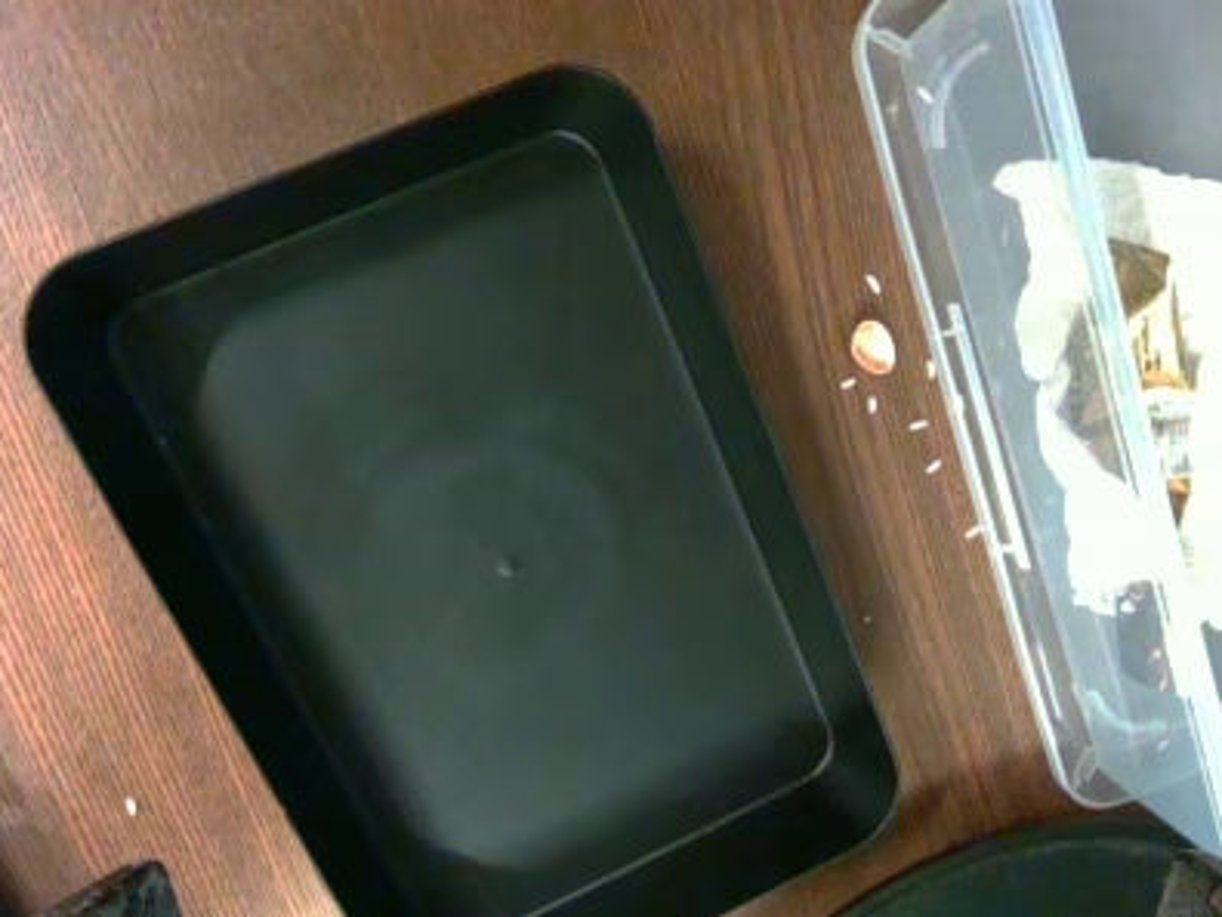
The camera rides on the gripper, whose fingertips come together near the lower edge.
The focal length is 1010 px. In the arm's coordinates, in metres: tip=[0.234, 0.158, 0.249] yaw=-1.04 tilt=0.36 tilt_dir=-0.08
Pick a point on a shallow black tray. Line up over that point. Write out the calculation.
Shallow black tray: at (390, 375)
Where the gripper would land: (516, 538)
Gap right in the image ≈ -0.041 m
Gap up in the image ≈ 0.055 m
Image right, in the arm's axes = (cos(yaw), sin(yaw)) = (cos(-1.04), sin(-1.04)) = (0.506, -0.862)
Image up, in the arm's axes = (-sin(yaw), cos(yaw)) = (0.862, 0.506)
Move = gap right × image right + gap up × image up = -0.041 × (0.506, -0.862) + 0.055 × (0.862, 0.506) = (0.027, 0.063) m
New position = tip + move = (0.234, 0.158) + (0.027, 0.063) = (0.261, 0.221) m
Length of the move = √(0.027² + 0.063²) = 0.069 m
Lined up before the move (within 0.02 m)? 0.069 ≥ 0.02, so no
